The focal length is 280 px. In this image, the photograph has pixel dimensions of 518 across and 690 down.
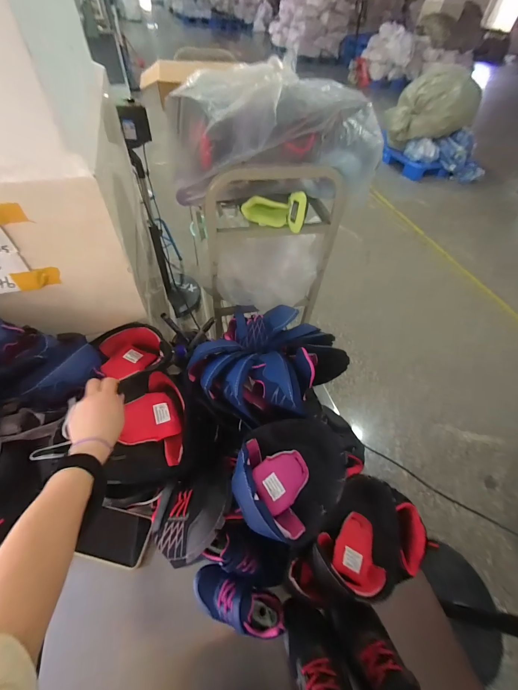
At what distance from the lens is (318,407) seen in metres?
0.589

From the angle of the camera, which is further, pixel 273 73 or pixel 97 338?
pixel 97 338

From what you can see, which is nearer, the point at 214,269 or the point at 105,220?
the point at 105,220

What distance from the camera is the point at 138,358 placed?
0.572 meters

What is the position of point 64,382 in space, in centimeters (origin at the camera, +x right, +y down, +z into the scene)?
(-31.7, 6.2, 45.8)

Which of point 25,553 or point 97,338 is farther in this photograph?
point 97,338

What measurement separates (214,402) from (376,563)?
0.368 m

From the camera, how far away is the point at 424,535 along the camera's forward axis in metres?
0.470

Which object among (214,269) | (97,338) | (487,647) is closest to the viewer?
(97,338)

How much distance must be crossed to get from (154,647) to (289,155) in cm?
94.0

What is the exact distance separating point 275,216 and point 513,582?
1616mm

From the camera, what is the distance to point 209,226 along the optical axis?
0.588 m

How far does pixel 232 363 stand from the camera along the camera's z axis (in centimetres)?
52.6

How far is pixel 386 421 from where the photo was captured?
4.819ft

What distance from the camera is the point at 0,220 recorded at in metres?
0.381

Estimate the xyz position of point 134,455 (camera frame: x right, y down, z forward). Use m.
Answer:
(-0.214, 0.190, 0.482)

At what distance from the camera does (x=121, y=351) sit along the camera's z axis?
23.17 inches

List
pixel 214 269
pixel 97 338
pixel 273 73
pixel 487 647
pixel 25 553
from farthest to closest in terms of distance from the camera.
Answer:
pixel 487 647
pixel 214 269
pixel 97 338
pixel 273 73
pixel 25 553

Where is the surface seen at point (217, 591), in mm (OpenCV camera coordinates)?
(-65, 389, 442)

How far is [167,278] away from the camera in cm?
180.7

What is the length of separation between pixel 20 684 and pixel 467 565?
1.443 m

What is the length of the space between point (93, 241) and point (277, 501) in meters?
0.498

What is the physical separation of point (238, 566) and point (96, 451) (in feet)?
0.946
